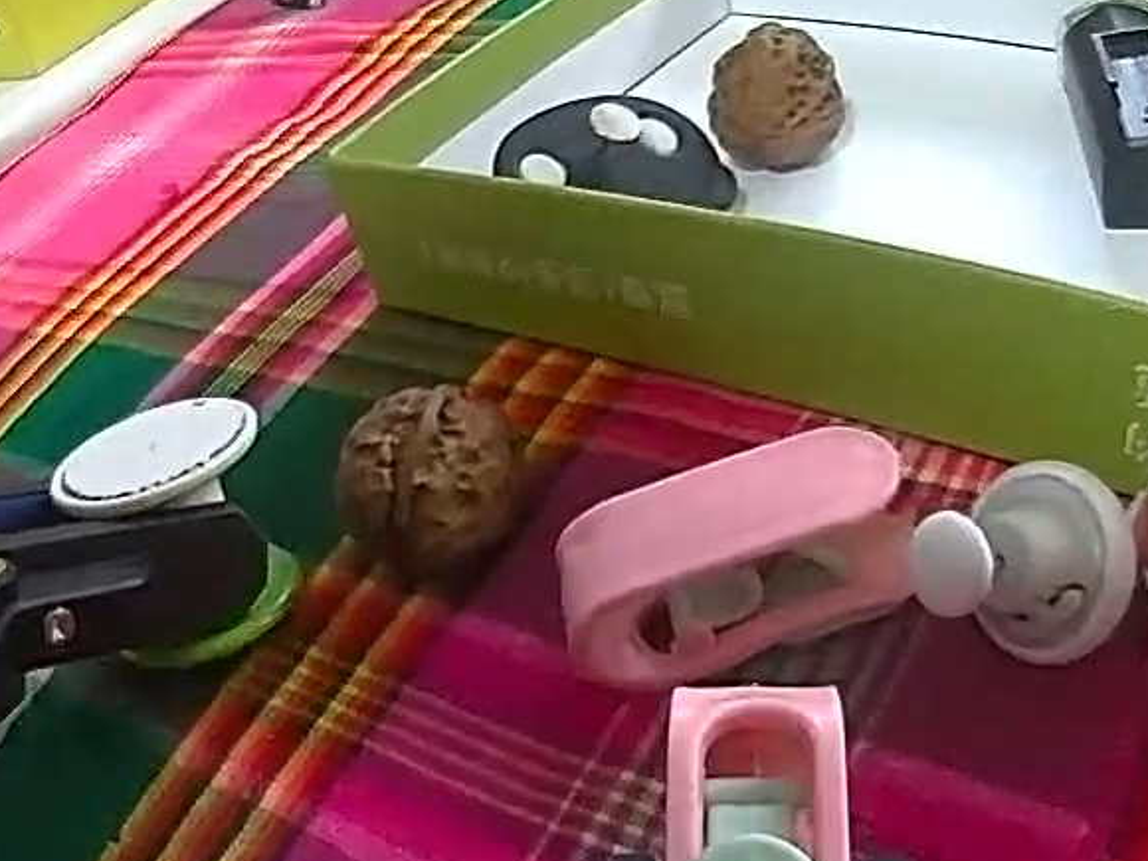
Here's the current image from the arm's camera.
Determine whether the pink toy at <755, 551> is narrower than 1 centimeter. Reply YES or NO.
NO
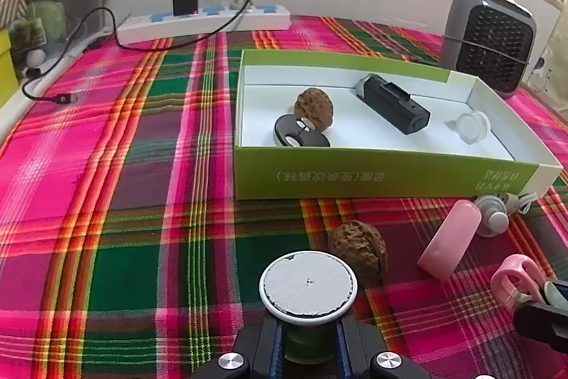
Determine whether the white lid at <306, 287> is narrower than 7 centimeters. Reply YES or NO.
YES
